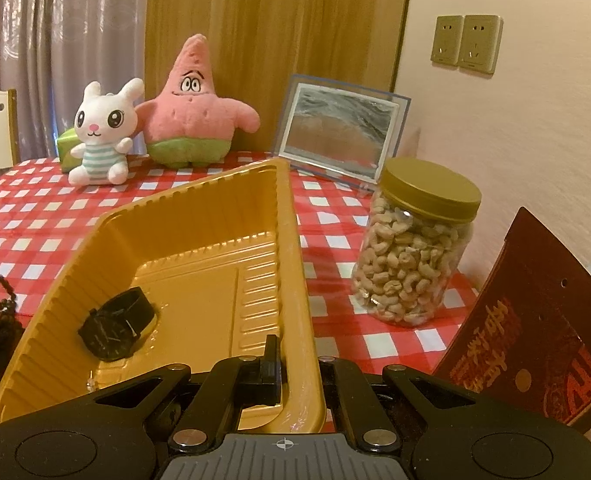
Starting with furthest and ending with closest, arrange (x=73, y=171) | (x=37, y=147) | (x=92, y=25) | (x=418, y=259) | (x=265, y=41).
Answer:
(x=37, y=147) → (x=92, y=25) → (x=265, y=41) → (x=73, y=171) → (x=418, y=259)

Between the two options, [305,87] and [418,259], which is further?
[305,87]

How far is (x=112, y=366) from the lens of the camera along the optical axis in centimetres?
18.9

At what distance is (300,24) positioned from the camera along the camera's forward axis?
513 millimetres

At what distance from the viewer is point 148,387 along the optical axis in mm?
70

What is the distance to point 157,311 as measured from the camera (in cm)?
23.0

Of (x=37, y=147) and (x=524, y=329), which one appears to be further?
(x=37, y=147)

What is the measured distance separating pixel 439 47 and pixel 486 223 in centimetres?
29.2

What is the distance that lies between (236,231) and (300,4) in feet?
1.58

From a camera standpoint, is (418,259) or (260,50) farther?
(260,50)

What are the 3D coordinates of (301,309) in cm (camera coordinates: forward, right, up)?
(12.0, 0.2, -2.6)

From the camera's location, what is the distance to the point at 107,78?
1.17m

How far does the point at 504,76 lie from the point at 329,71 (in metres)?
0.36

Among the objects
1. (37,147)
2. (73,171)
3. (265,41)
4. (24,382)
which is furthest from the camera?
(37,147)

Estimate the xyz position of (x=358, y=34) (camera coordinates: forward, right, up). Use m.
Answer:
(0.531, 0.124, 0.400)

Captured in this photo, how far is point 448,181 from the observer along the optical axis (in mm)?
255

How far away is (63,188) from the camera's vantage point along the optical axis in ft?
1.52

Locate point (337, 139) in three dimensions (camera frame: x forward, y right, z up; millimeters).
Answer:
(529, 72, 171)

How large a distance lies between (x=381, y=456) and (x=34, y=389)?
199 mm

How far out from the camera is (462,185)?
0.25 metres

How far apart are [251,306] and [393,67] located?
583mm

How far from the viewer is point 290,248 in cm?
15.9

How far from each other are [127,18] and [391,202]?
4.894ft
